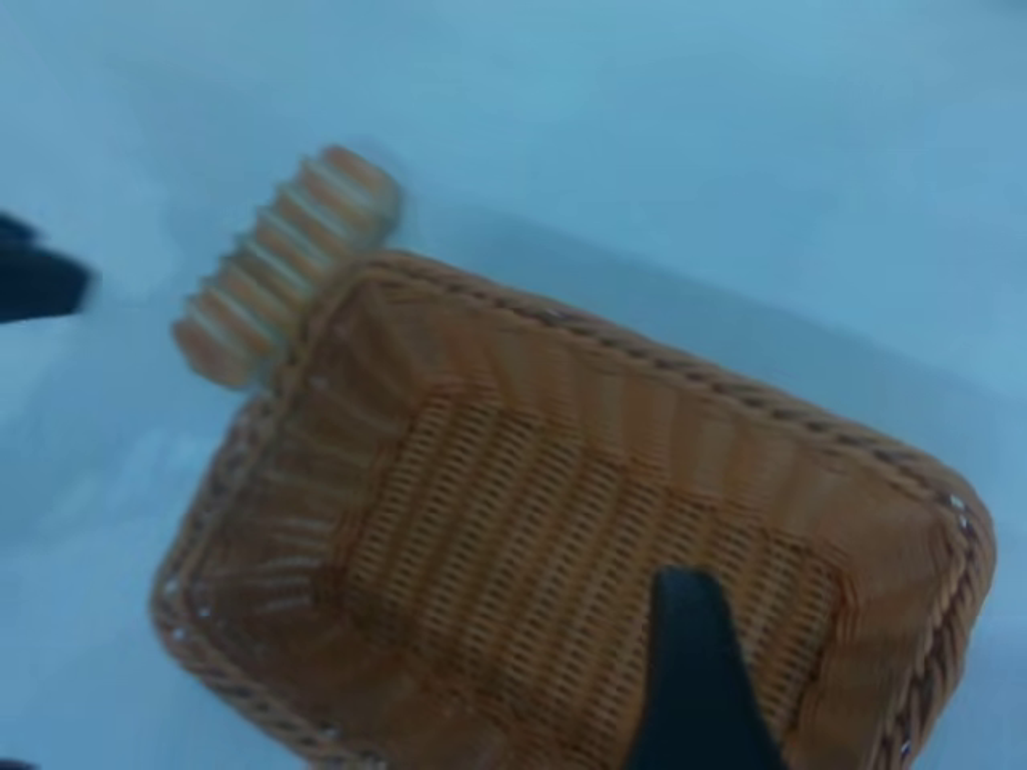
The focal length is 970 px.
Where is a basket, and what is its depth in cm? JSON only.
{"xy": [429, 528], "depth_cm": 47.8}
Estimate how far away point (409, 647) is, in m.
0.464
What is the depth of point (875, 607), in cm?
39.0
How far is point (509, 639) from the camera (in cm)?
45.4
